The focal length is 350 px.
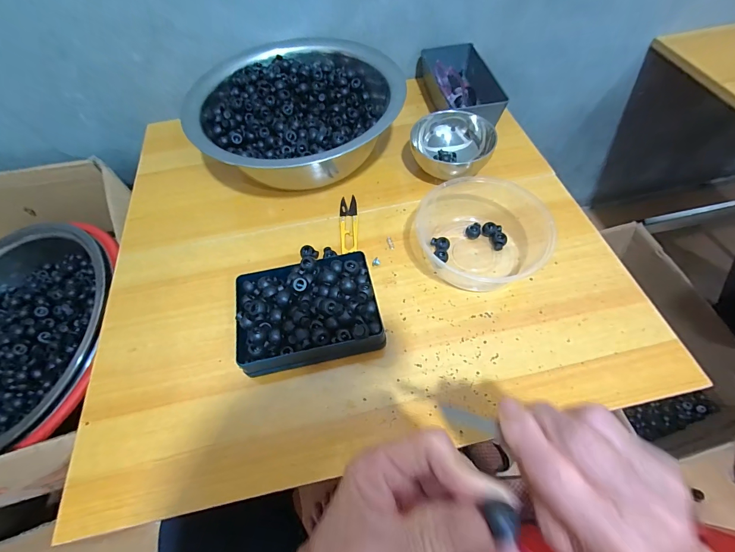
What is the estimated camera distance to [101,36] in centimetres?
48.1

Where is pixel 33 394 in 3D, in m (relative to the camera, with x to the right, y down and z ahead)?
(-0.430, 0.152, 0.446)

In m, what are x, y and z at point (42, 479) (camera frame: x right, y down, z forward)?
(-0.377, 0.235, 0.402)

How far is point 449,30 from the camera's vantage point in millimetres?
576

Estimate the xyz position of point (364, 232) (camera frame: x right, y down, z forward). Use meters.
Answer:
(-0.004, -0.056, 0.443)

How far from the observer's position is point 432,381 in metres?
0.342

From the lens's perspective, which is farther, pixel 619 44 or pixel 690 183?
pixel 690 183

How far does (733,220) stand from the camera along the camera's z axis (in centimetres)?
96.0

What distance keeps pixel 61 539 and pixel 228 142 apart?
0.441 meters

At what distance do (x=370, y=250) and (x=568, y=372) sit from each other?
0.247 m

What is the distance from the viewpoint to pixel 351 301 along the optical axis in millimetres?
352

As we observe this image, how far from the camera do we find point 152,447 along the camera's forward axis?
0.320m

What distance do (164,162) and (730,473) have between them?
120.5cm

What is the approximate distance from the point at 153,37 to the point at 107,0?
57 mm

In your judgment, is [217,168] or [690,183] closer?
[217,168]

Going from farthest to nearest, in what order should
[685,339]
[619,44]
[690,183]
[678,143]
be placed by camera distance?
[690,183] → [678,143] → [685,339] → [619,44]

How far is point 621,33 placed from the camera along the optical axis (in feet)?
2.093

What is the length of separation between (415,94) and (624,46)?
0.425 meters

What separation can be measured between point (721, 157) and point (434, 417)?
1249mm

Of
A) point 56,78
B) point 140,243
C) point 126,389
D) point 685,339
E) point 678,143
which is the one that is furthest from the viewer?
point 678,143

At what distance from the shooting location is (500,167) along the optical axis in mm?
483

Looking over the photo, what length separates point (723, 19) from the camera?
25.59 inches

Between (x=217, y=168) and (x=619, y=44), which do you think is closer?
(x=217, y=168)
